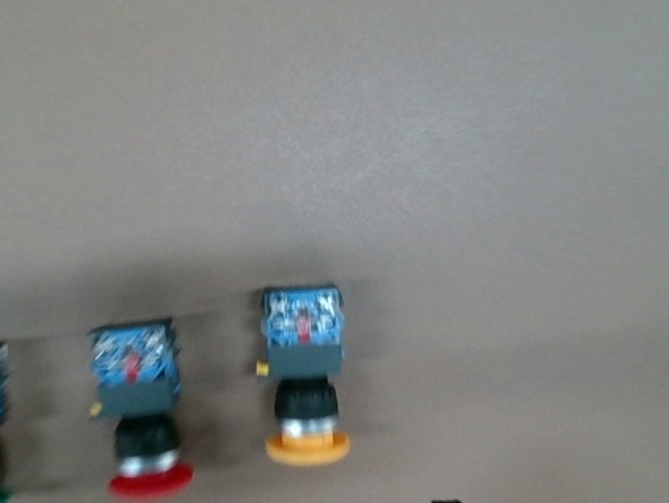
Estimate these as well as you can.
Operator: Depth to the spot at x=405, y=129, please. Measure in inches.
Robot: 11.9in.
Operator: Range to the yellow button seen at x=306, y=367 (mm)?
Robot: 275mm.
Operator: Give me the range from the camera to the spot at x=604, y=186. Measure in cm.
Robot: 31.2cm.
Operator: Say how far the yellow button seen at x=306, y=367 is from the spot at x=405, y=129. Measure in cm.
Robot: 12.3cm.
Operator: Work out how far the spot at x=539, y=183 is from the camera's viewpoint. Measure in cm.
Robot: 30.9cm.
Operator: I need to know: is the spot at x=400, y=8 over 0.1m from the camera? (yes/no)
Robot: Yes.
